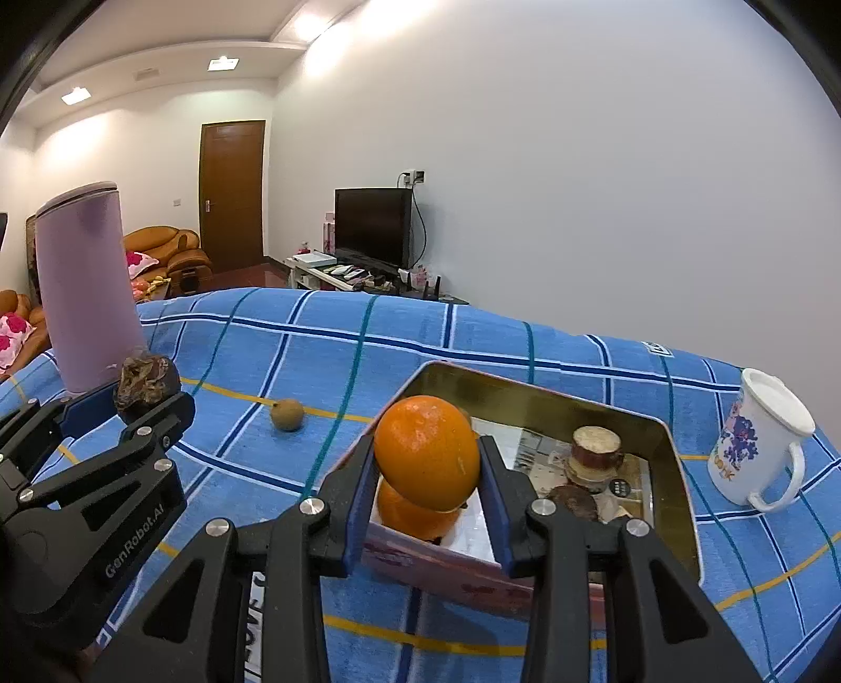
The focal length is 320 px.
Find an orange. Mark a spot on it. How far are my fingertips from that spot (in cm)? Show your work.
Where the fingertips would meet: at (426, 450), depth ≈ 12.9 cm
Orange: at (424, 444), depth ≈ 9.9 cm
Ahead = object depth − fingertip depth = 9.9 − 12.9 = -3.0 cm
Right of the fingertips ≈ -0.1 cm
Down from the fingertips ≈ -1.1 cm
Total distance = √(ahead² + right² + down²) = √((-3.0)² + (-0.1)² + (-1.1)²) = 3.2 cm
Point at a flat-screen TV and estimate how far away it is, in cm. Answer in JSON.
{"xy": [372, 217], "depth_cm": 176.0}
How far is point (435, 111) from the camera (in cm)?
137.5
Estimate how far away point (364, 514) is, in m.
0.086
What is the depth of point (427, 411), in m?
0.106
